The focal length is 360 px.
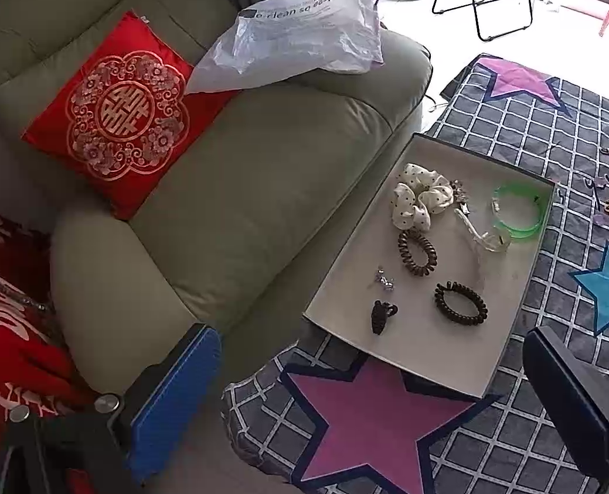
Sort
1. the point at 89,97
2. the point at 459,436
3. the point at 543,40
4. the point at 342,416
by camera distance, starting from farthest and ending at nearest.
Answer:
the point at 543,40, the point at 89,97, the point at 342,416, the point at 459,436

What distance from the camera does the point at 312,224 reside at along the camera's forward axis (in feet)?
2.191

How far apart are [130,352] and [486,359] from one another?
531 mm

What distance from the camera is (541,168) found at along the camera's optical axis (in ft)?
1.412

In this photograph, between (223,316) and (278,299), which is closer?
(223,316)

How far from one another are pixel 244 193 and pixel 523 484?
0.625m

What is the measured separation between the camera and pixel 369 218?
44.5cm

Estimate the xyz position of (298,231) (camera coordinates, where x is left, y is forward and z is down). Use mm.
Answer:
(12, 654, -28)

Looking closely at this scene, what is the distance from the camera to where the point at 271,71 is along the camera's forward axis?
2.314ft

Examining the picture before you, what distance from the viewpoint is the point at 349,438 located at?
34.8cm

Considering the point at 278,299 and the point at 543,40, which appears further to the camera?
the point at 543,40

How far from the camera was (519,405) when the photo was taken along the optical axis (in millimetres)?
311

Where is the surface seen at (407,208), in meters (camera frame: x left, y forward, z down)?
(-0.121, 0.416, -0.045)

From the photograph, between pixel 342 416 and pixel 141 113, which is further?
pixel 141 113

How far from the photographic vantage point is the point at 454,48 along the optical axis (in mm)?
1441

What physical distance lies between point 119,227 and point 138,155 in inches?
6.38

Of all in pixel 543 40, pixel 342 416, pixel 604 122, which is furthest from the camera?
pixel 543 40

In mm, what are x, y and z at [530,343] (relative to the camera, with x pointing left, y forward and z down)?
(-70, 95, 32)

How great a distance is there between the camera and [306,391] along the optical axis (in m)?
0.384

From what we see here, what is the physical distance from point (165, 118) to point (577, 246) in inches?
32.56

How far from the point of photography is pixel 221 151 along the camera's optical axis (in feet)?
2.399

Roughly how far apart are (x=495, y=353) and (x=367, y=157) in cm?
46.6

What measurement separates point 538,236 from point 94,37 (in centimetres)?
107.7
